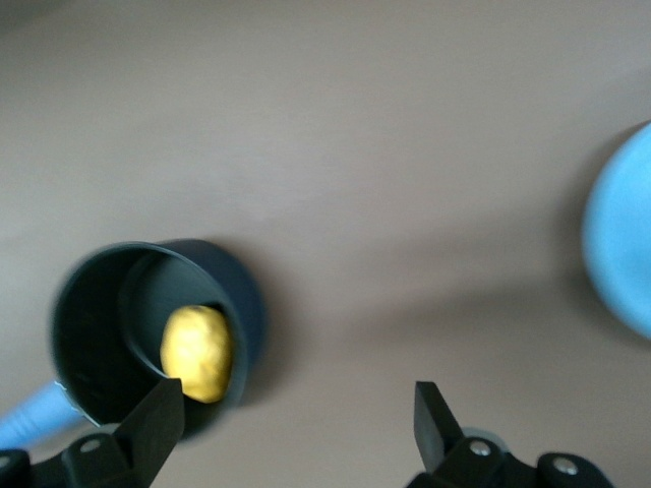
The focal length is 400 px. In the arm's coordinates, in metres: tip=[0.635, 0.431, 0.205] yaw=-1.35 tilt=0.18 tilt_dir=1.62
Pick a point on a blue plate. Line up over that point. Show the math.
Blue plate: pixel (617, 210)
Where the gripper would land: (353, 289)
Offset right in the picture: about 0.219 m
Offset up in the picture: about 0.072 m
Picture right, in the arm's axes = (cos(yaw), sin(yaw)) = (cos(-1.35), sin(-1.35)) = (0.219, -0.976)
Picture up, in the arm's axes = (-sin(yaw), cos(yaw)) = (0.976, 0.219)
Move = offset right * picture right + offset up * picture up = 0.219 * (0.219, -0.976) + 0.072 * (0.976, 0.219) = (0.118, -0.198) m
Goal = tip + move = (0.635, 0.431) + (0.118, -0.198) = (0.753, 0.233) m
Distance to move = sqrt(0.118^2 + (-0.198)^2) = 0.230 m
Lined up before moving (within 0.02 m)? 0.230 >= 0.02, so no
